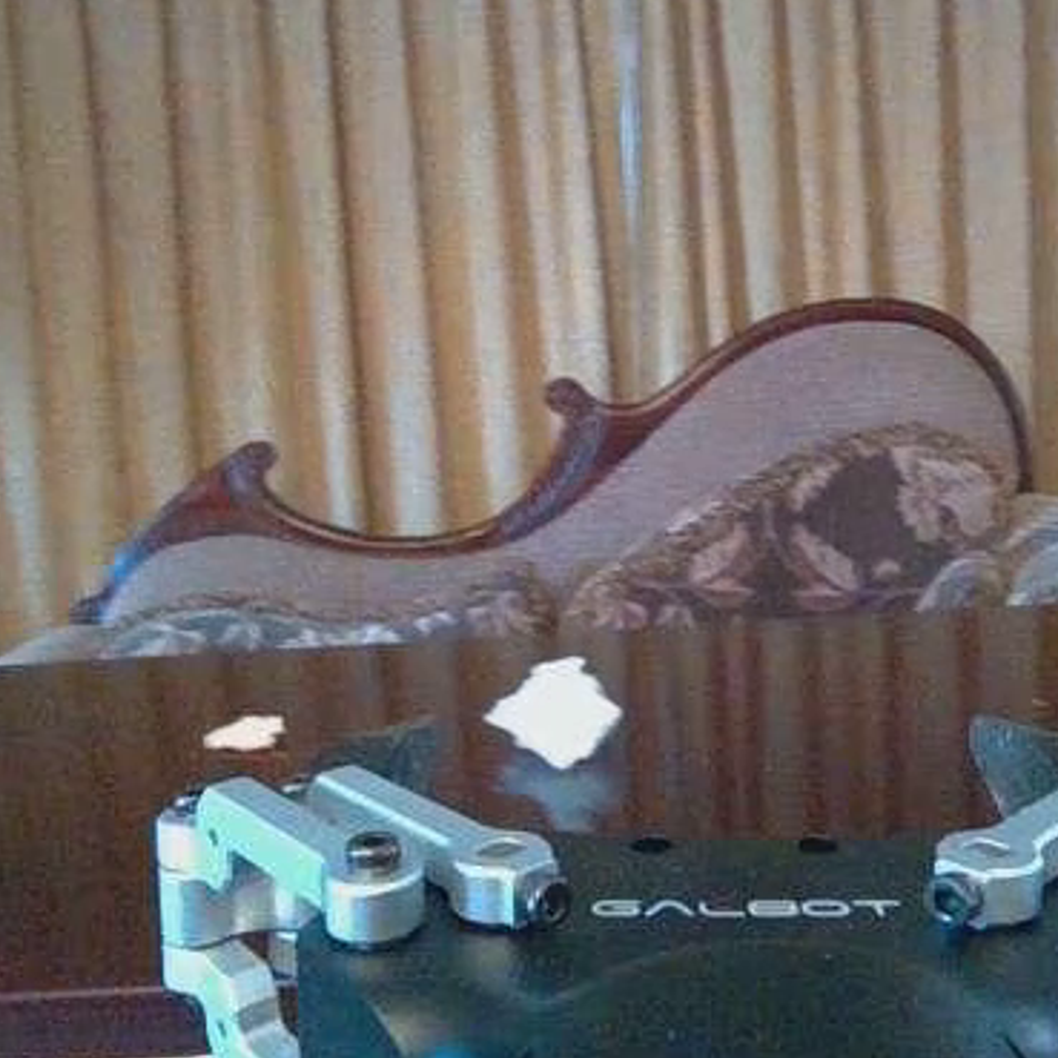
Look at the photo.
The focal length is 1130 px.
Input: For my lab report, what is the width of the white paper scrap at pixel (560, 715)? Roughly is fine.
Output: Width-wise, the white paper scrap at pixel (560, 715) comes in at 5 cm.
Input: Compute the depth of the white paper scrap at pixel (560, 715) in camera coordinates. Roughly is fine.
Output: The camera's distance to the white paper scrap at pixel (560, 715) comes out to 56 cm.
